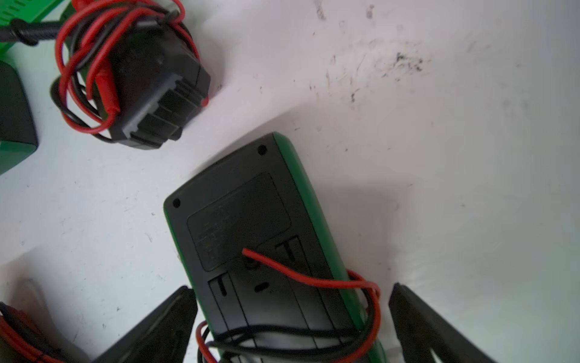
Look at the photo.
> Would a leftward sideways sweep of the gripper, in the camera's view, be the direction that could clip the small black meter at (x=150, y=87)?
yes
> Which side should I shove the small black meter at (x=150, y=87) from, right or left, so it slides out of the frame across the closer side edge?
right
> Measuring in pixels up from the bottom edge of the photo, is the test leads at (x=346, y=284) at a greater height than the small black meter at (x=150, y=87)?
no
